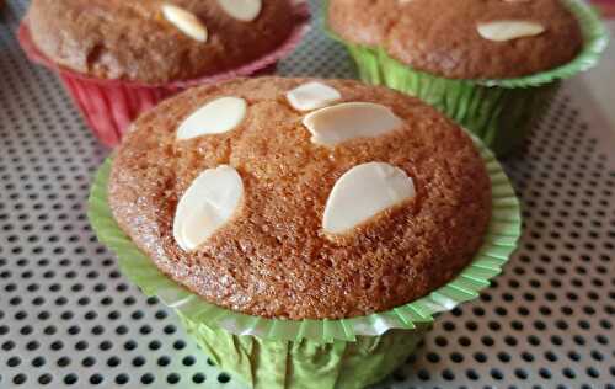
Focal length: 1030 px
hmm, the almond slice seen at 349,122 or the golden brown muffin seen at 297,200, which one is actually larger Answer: The golden brown muffin.
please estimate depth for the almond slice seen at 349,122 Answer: 197 millimetres.
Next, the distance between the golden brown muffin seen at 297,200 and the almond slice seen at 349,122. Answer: 21 millimetres.
